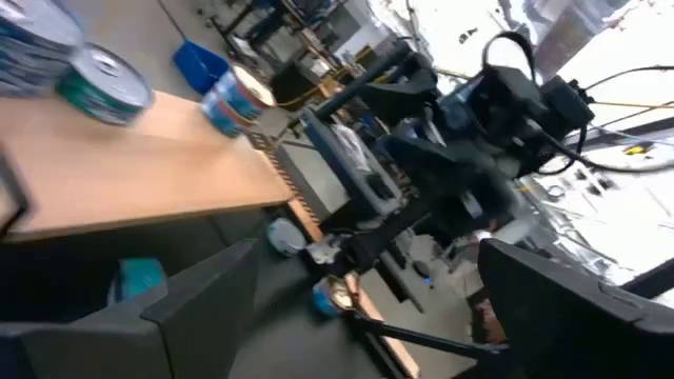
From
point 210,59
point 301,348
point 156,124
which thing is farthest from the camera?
point 210,59

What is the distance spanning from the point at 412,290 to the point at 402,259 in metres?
0.104

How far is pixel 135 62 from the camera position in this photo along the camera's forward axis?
246.5 centimetres

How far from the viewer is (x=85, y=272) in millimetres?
388

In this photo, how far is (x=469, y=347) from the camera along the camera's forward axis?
0.730 meters

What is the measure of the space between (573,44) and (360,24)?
2.697 meters

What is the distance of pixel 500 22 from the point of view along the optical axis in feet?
12.382

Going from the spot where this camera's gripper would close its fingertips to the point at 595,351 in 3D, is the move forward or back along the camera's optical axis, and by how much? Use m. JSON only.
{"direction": "back", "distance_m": 0.046}

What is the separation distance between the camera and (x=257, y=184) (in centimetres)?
52.4

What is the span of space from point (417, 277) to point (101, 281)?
1.045 meters

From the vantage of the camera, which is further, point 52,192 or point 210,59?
point 210,59

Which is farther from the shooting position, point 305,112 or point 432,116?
point 305,112

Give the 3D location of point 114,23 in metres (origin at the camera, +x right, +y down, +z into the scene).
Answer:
(-1.710, -1.282, 2.554)

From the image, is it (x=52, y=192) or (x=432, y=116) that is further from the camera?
(x=432, y=116)

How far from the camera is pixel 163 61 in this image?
9.215 feet

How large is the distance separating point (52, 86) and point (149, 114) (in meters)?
0.113

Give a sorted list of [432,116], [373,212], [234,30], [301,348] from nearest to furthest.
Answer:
[432,116] → [301,348] → [373,212] → [234,30]

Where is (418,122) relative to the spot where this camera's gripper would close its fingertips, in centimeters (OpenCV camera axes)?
(6.5, -8.7, 21.8)

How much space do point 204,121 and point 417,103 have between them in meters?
0.341

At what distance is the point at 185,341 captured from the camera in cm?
6.4

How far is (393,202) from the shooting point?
4.272 feet

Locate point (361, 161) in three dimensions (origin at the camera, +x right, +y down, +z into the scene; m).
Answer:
(0.081, -0.116, 1.270)

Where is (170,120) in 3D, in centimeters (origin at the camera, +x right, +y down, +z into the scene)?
(-22.1, -9.4, 44.2)

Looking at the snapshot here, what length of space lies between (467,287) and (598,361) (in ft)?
20.901

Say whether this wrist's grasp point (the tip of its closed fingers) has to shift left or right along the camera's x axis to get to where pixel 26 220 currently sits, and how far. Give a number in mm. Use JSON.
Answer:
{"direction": "left", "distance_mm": 220}

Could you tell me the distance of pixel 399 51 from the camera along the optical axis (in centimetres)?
113.5

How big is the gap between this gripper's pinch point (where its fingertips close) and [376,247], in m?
0.675
